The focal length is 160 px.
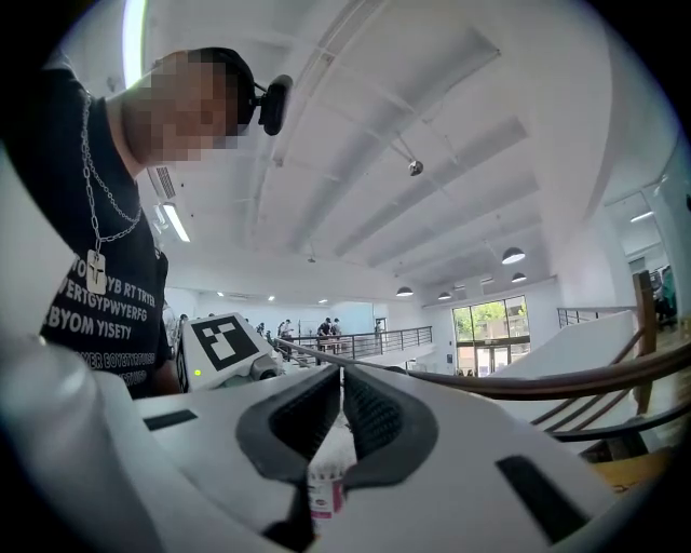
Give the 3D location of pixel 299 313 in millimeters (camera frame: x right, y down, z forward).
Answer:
(-1592, 1059, 5607)

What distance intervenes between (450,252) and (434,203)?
2245 mm

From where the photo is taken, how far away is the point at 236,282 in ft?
13.586

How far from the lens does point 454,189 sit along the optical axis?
2.687 metres

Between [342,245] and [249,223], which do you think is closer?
[249,223]

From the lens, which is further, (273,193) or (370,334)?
(370,334)

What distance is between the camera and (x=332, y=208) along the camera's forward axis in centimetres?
304.1

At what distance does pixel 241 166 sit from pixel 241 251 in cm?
277.6

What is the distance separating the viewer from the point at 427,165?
7.568ft

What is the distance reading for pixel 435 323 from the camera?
19.297 feet

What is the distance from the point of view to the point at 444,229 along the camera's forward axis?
3824mm

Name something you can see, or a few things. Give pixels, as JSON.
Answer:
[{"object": "labelled container", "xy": [325, 491]}]

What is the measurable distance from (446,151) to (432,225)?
2125mm

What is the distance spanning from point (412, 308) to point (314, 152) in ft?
18.572

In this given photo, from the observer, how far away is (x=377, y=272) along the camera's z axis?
5.827 m

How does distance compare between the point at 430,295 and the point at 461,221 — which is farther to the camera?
the point at 430,295

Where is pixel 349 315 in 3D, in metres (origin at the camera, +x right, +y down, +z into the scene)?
(0.161, 1.137, 5.699)

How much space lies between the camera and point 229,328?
141 millimetres
